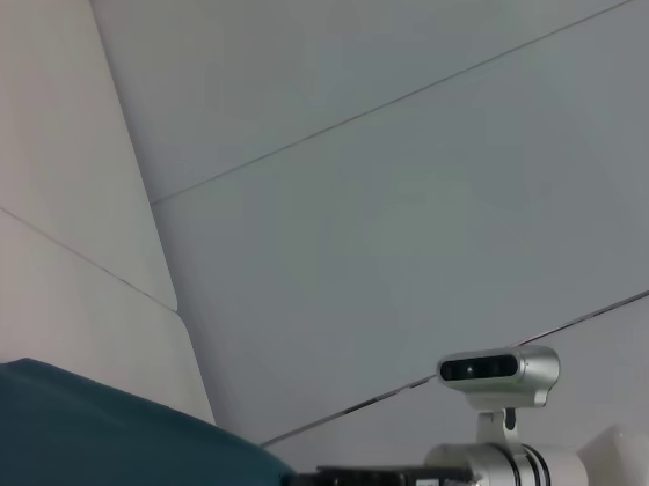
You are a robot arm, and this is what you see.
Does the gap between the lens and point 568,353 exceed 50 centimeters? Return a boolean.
true
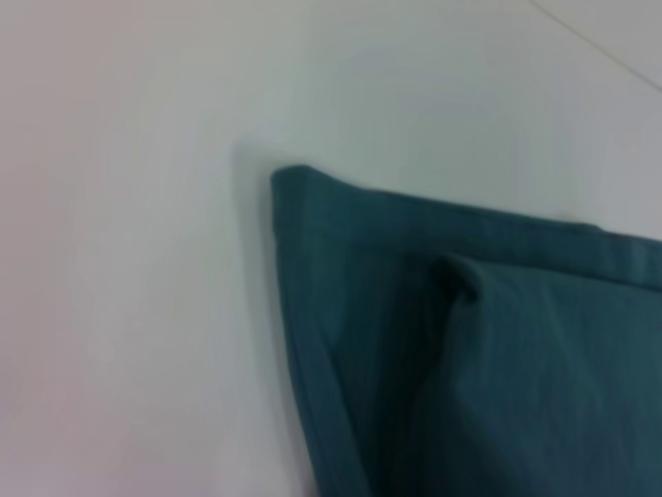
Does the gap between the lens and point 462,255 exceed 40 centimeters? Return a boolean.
false
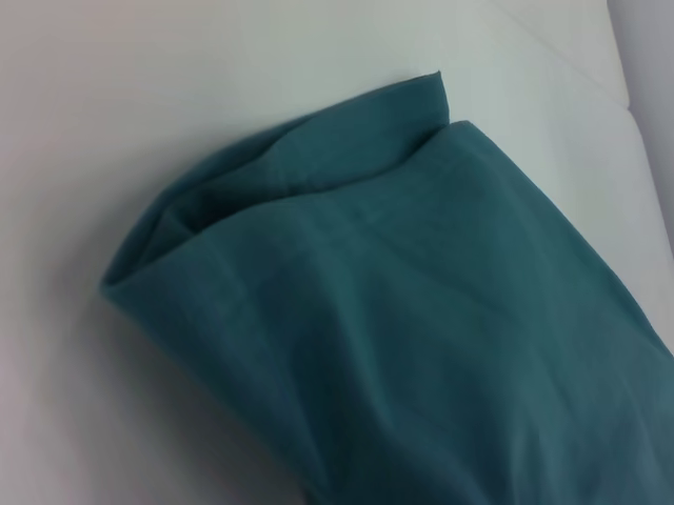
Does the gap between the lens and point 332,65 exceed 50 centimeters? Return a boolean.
false
